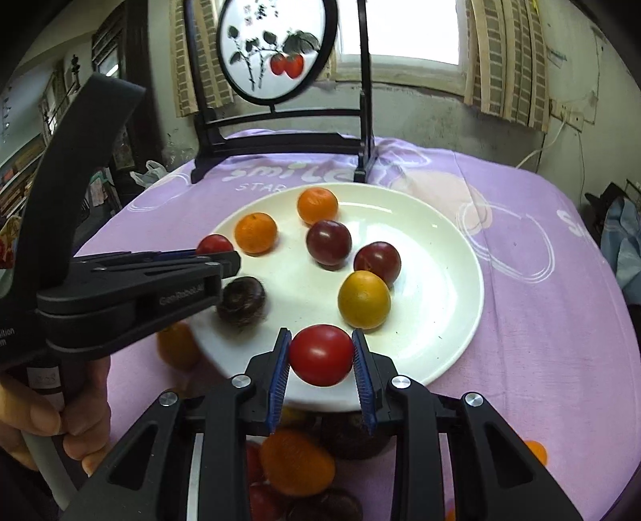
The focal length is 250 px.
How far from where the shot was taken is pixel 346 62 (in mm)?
719

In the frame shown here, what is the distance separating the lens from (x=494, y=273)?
20.5 cm

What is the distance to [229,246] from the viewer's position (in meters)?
0.183

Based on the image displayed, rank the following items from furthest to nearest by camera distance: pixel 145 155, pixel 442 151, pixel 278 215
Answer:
pixel 145 155
pixel 442 151
pixel 278 215

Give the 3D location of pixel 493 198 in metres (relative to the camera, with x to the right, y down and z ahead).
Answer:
(0.260, -0.113, 0.296)

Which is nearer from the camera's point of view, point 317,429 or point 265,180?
point 317,429

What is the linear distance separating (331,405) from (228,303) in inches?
4.25

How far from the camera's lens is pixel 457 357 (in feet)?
0.418

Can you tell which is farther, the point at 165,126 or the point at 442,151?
the point at 165,126

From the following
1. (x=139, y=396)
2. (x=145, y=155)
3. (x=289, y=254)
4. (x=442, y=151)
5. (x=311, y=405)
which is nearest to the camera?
(x=311, y=405)

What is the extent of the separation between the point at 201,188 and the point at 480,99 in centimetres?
86.9

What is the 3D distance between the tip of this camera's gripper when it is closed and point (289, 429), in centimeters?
5.5

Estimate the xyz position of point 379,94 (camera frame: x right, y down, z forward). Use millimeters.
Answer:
(227, -700, 765)

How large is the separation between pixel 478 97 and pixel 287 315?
89.6 centimetres

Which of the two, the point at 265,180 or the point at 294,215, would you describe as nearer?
the point at 294,215

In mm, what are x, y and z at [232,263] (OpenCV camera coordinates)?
(-63, -7, 166)

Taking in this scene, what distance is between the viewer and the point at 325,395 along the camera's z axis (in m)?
0.128

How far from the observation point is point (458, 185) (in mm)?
317

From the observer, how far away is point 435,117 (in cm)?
75.3

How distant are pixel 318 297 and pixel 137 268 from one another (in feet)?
0.489

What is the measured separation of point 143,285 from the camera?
62mm

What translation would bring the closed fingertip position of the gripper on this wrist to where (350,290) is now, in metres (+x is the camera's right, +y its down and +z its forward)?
(0.018, -0.024, 0.040)

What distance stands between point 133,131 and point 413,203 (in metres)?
1.564

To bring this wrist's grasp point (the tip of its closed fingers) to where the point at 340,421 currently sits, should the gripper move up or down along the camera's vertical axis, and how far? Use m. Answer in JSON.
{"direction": "down", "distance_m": 0.050}

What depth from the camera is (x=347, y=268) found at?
228 mm

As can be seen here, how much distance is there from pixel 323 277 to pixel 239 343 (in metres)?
0.094

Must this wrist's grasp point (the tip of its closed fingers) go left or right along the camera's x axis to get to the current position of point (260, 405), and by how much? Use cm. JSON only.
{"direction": "left", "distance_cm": 2.0}
